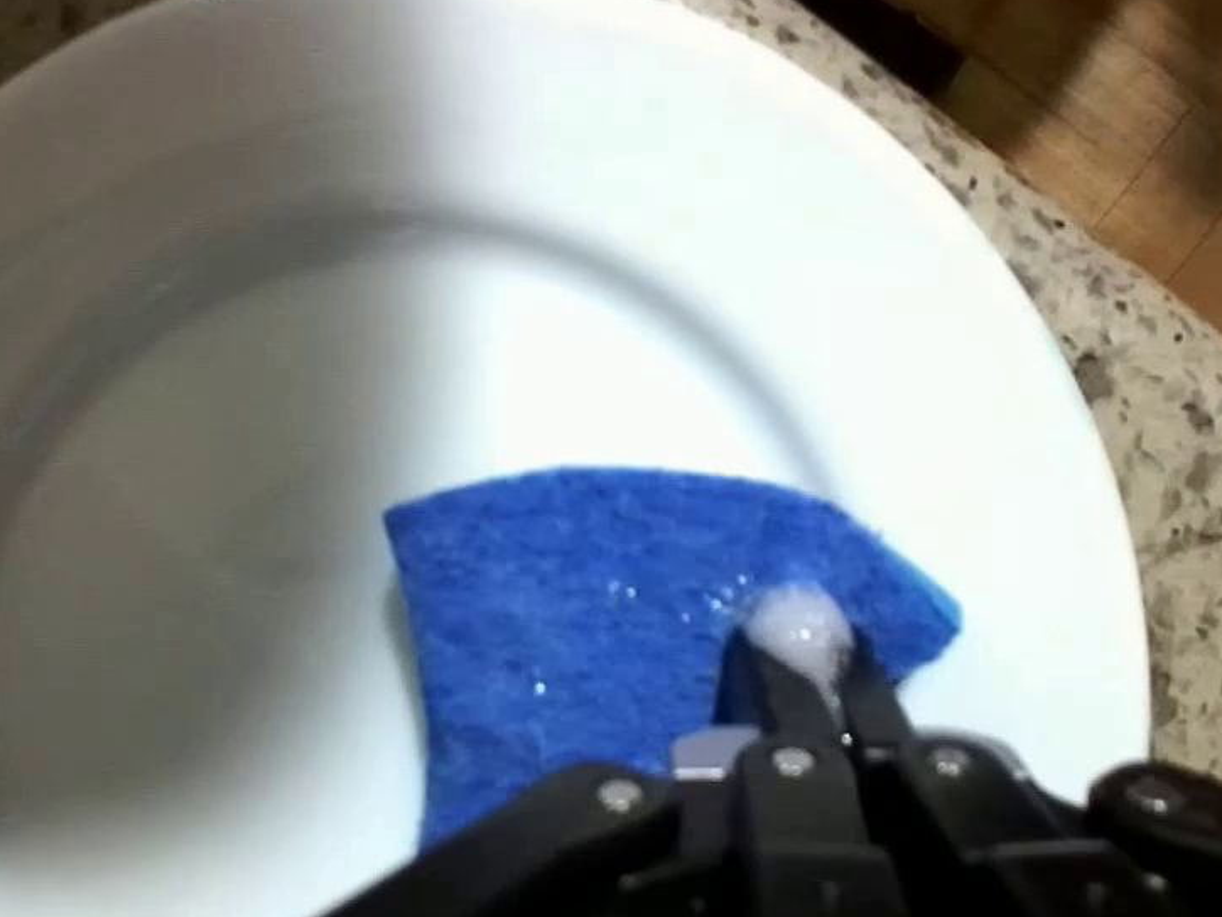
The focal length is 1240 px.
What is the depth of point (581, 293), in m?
0.192
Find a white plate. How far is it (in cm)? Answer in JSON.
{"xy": [399, 230], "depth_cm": 19.0}
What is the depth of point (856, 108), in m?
0.177
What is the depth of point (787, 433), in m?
0.190
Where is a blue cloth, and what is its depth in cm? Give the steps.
Position in the image: (586, 573)
Edge pixels: (419, 673), (873, 533)
Span in the image = sqrt((873 - 419)^2 + (673 - 533)^2) = 475 px
Real span: about 6.8 cm
Depth = focal length * real span / span in the image = 1240 * 6.8 / 475 = 17.8 cm
